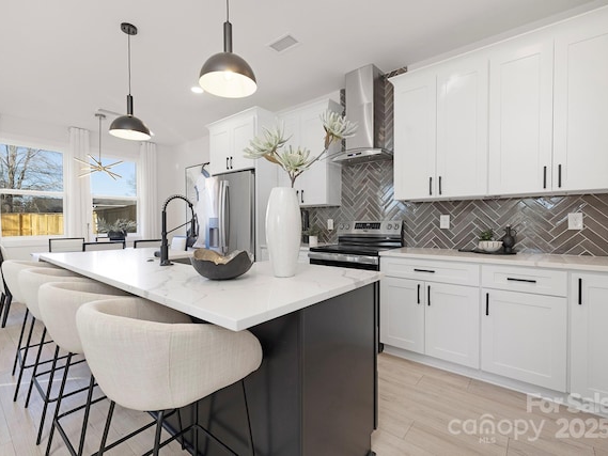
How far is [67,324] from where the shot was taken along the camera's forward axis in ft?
4.18

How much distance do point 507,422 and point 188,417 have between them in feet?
5.91

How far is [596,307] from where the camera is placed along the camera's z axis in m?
1.89

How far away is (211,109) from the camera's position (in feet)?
14.0

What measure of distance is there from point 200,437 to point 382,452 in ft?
2.98

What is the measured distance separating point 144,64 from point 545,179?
360cm

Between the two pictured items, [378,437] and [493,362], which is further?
[493,362]

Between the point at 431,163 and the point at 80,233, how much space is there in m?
5.20

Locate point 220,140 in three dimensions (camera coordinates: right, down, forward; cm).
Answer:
(-114, -120, 420)

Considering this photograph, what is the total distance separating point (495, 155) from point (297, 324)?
7.16ft

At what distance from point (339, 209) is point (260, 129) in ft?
4.51

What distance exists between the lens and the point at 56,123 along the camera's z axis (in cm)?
468

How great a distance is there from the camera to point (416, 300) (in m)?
2.55

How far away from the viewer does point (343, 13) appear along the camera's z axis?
2346 millimetres

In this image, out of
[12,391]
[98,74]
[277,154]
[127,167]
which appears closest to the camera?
[277,154]

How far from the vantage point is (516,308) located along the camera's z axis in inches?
84.2

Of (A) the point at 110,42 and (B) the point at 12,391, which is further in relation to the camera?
(A) the point at 110,42

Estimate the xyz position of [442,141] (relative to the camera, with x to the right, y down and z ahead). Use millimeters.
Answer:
(1177, -737, 2677)

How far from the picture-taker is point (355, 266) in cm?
282

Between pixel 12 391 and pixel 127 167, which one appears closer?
pixel 12 391

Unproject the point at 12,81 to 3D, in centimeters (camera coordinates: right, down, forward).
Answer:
(-320, -160, 329)

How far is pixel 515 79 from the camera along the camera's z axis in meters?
2.33

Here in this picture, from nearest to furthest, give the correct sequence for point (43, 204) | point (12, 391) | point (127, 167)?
point (12, 391), point (43, 204), point (127, 167)
